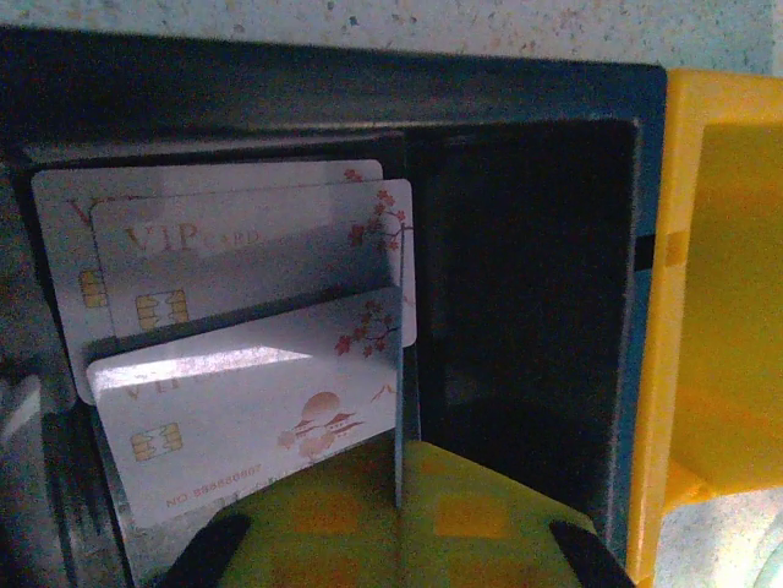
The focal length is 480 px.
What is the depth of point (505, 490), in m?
0.070
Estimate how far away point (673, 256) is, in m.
0.098
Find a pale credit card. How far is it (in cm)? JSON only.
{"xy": [213, 415], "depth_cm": 13.0}
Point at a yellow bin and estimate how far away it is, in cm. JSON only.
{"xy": [716, 299], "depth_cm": 19.1}
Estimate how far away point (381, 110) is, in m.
0.061
